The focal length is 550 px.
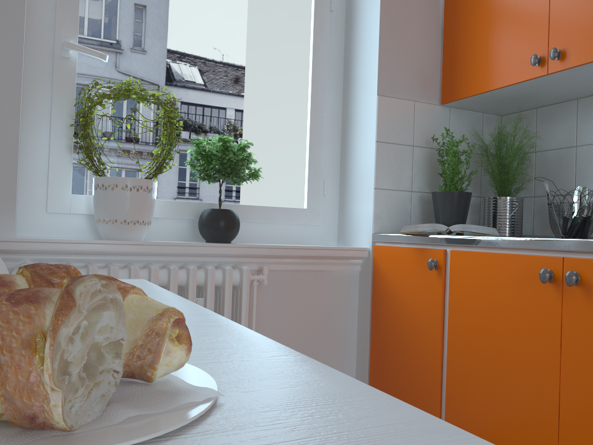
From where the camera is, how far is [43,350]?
0.19 m

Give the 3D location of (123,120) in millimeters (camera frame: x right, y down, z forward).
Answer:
(-637, -375, 2005)

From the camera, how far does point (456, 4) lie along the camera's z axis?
2.27 meters

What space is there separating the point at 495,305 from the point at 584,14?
960 millimetres

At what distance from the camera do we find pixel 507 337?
158 cm

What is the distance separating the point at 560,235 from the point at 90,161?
5.90ft

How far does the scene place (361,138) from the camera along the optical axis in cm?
229

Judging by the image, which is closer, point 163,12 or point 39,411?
point 39,411

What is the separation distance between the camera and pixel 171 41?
2.08 m

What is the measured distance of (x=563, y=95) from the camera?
7.01ft

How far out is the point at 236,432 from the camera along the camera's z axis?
8.5 inches

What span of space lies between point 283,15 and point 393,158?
2.48 feet

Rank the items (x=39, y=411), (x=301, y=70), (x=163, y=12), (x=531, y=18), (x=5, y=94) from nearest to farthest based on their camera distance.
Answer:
(x=39, y=411) < (x=5, y=94) < (x=531, y=18) < (x=163, y=12) < (x=301, y=70)

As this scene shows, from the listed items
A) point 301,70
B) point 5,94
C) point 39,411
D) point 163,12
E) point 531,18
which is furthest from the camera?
point 301,70

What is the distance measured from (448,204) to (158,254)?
1092 mm

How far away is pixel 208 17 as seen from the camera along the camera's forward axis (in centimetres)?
215

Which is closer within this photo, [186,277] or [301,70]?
[186,277]

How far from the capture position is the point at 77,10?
1.92 metres

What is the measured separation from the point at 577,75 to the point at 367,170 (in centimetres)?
80

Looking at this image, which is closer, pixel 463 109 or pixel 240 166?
pixel 240 166

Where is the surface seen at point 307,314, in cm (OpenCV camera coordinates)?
(4, 36, 216)

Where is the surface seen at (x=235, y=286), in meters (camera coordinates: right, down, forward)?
(-0.22, 0.23, 1.96)

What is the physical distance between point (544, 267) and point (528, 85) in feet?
2.71
